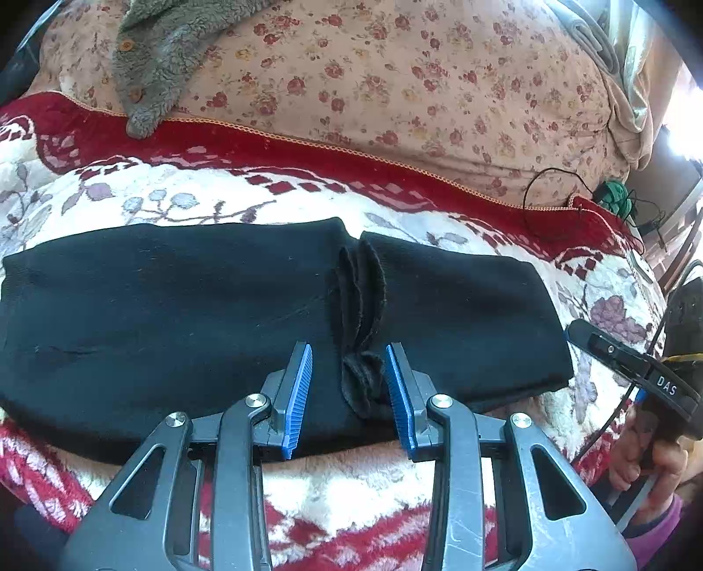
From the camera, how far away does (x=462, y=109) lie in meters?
0.355

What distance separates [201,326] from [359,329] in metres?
0.088

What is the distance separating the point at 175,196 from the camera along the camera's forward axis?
8.13 inches

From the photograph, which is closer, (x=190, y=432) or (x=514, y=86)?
(x=190, y=432)

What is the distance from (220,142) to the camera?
30.0 centimetres

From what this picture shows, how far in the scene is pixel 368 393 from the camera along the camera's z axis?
0.132 m

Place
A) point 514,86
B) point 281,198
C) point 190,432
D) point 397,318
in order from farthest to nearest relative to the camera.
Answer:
1. point 514,86
2. point 281,198
3. point 397,318
4. point 190,432

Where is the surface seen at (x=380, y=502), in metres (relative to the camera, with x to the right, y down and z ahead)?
(0.019, 0.129, 0.123)

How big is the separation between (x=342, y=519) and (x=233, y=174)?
319mm

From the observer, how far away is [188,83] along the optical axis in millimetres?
260

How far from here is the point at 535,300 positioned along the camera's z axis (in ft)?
0.624

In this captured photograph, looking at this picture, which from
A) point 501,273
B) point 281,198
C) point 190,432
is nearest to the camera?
point 190,432

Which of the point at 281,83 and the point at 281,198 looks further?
the point at 281,83

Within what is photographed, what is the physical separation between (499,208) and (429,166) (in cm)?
16.8

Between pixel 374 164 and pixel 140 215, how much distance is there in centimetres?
31.2

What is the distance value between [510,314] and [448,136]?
0.329 m

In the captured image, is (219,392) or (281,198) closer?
(219,392)

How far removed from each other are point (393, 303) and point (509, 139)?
46.2 cm

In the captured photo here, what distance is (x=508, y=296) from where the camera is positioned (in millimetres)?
180

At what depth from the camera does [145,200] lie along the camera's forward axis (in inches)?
7.46

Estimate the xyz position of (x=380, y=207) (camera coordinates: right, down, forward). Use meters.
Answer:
(0.037, -0.089, 0.294)

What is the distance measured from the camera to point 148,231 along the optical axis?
14.4 centimetres

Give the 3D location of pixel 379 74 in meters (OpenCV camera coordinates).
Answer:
(0.048, -0.324, 0.315)
